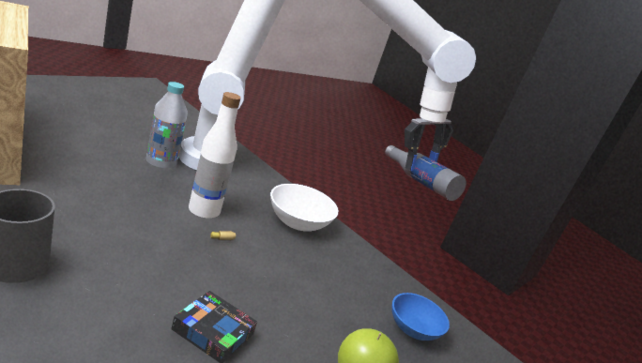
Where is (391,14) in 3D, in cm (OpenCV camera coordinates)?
(14.0, -33.0, 100.6)

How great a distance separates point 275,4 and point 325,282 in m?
0.526

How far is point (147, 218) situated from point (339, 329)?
1.247 ft

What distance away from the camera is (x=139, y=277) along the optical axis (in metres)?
0.754

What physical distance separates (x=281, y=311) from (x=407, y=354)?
8.04 inches

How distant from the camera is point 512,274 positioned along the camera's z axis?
8.142 ft

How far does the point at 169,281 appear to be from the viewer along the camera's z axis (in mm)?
764

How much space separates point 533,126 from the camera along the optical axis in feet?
7.618

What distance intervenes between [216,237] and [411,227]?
2078mm

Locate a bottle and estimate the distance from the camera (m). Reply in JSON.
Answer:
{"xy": [167, 128], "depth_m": 1.014}

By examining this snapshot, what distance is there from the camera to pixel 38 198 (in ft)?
2.299

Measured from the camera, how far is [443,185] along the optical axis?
1.101 metres

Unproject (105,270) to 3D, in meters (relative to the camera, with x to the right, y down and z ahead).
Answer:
(-0.312, 0.129, 0.744)

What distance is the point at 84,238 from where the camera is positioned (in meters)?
0.791

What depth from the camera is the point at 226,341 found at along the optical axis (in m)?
0.661

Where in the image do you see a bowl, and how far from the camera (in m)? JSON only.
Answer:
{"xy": [419, 317], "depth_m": 0.864}
